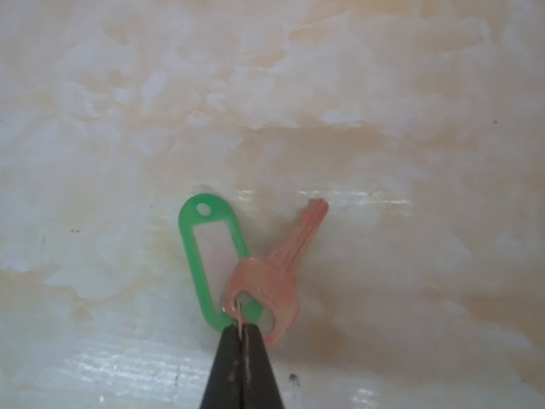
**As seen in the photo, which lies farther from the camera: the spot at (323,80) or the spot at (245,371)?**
The spot at (323,80) sits farther back.

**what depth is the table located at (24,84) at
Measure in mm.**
It's roughly 128 millimeters from the lens.

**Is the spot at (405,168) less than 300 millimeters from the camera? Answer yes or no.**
yes

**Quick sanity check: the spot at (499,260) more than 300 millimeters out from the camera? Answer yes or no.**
no

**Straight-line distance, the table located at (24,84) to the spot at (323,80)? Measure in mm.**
Around 131 millimeters.

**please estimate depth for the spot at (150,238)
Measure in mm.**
I'd say 132 millimeters.

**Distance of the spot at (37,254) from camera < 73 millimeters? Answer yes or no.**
no

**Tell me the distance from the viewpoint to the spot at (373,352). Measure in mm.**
I'd estimate 134 millimeters.

